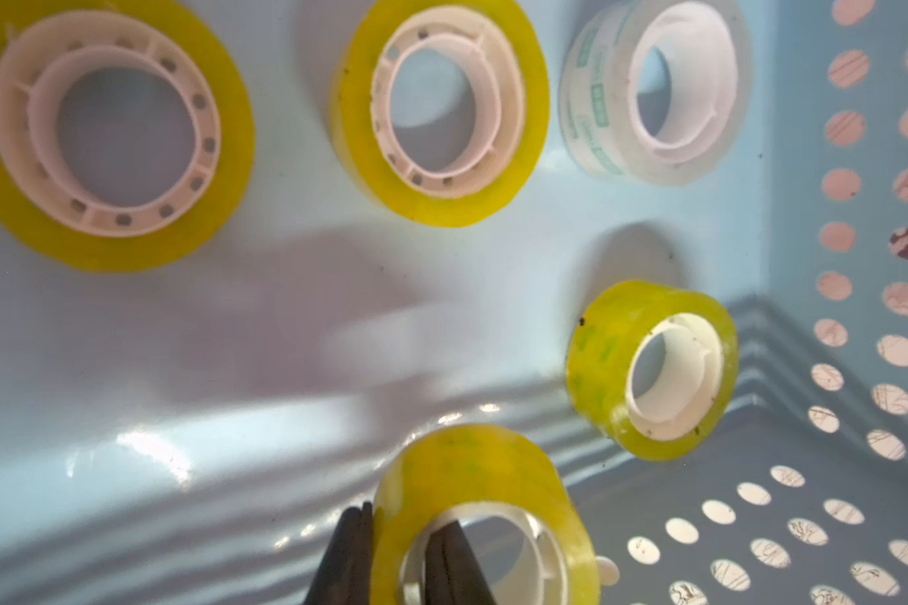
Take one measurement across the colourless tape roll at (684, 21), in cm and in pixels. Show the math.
Actual span ≈ 4.8 cm
Opposite edges: (566, 64), (750, 90)
Span in the image = √((750 - 566)² + (90 - 64)²) = 186 px
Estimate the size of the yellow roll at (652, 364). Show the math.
Actual span ≈ 4.6 cm
Opposite edges: (634, 454), (668, 287)
Span in the image = √((668 - 634)² + (454 - 287)²) = 170 px
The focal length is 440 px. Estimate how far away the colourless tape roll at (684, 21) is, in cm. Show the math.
Depth = focal length · actual span / span in the image = 440 · 4.8 / 186 = 11.4 cm
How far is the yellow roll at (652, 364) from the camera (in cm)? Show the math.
Depth = focal length · actual span / span in the image = 440 · 4.6 / 170 = 11.9 cm
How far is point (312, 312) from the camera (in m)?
0.111
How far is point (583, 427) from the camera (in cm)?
14.4
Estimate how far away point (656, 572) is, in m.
0.128
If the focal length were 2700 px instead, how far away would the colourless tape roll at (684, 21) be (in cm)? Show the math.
Depth = focal length · actual span / span in the image = 2700 · 4.8 / 186 = 69.7 cm
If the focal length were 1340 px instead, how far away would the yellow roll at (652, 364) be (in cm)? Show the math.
Depth = focal length · actual span / span in the image = 1340 · 4.6 / 170 = 36.3 cm
